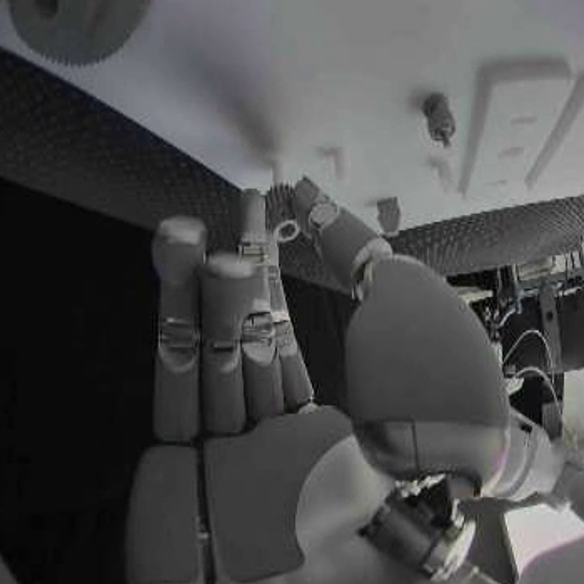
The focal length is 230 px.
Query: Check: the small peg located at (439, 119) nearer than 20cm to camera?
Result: Yes.
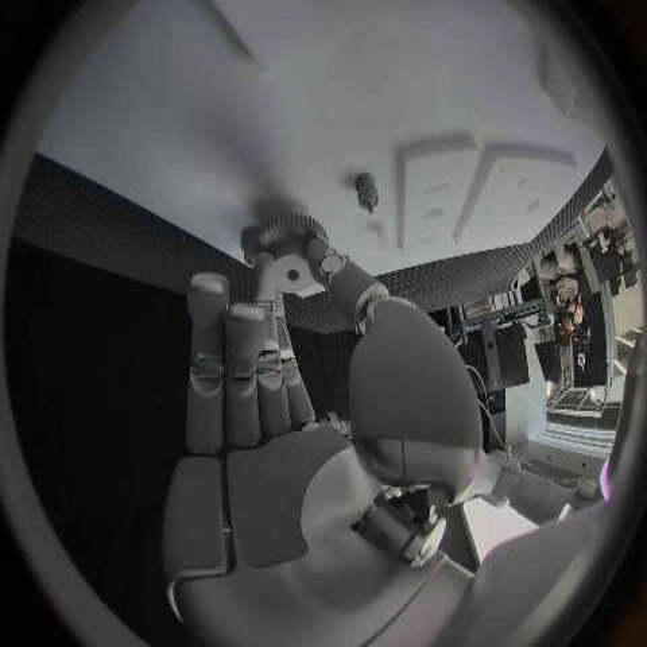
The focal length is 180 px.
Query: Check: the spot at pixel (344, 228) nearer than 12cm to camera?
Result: No.
